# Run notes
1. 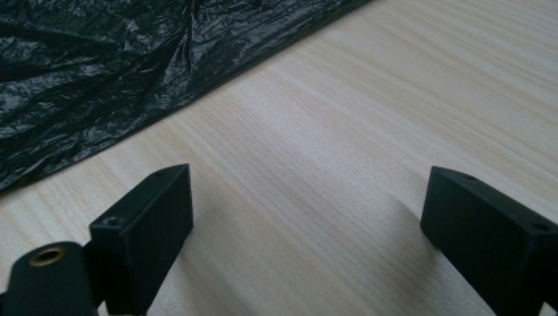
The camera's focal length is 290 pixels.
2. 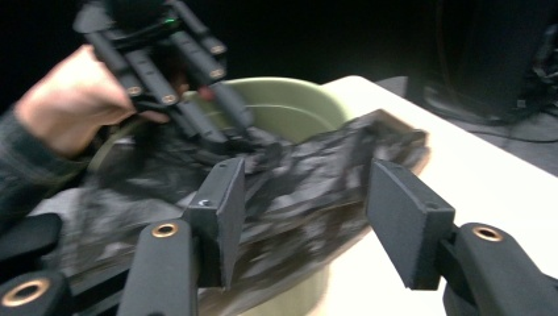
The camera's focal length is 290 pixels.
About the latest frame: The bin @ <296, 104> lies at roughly 303 millimetres from the camera.
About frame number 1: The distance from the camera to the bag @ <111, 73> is 160 millimetres.
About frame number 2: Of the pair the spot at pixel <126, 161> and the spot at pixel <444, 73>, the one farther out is the spot at pixel <444, 73>.
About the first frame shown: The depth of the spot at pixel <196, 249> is 120 millimetres.
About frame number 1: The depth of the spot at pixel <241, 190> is 132 millimetres.
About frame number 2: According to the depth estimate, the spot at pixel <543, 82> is 1385 millimetres from the camera.
